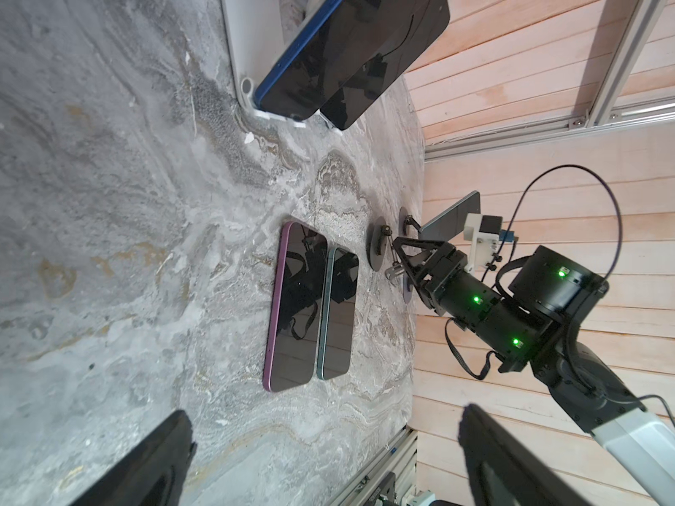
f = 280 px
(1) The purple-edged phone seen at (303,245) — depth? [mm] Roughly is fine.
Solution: Approximately 282 millimetres
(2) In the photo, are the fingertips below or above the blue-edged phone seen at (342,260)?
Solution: Below
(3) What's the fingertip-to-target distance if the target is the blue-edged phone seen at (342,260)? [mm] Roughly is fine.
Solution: Approximately 264 millimetres
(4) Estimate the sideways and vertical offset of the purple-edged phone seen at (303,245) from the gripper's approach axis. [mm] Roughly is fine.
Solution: 18 millimetres left, 26 millimetres down
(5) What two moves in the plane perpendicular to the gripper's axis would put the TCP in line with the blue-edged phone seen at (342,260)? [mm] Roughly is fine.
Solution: 26 millimetres right, 70 millimetres down
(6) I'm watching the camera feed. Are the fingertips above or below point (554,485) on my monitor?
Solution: Above
